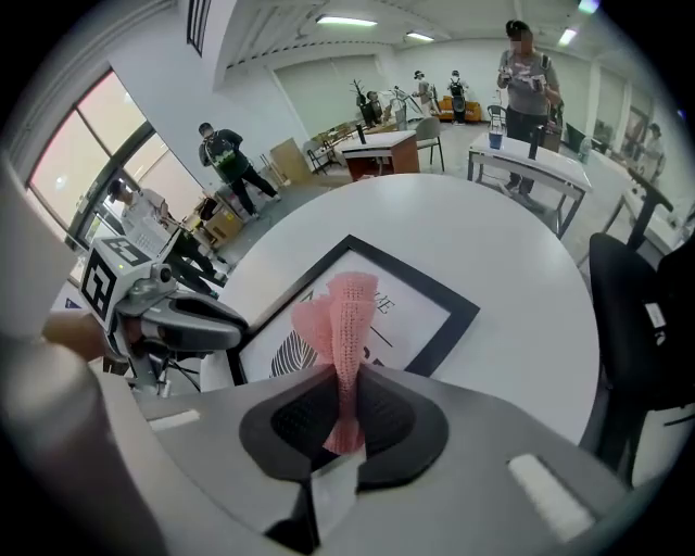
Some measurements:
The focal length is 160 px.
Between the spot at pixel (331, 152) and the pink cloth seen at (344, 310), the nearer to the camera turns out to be the pink cloth seen at (344, 310).
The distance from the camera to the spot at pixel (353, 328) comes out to 3.5 inches.
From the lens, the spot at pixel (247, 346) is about 6.3 inches away.
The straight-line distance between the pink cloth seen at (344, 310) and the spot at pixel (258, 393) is 2.4 inches.
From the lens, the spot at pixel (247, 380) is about 5.3 inches away.
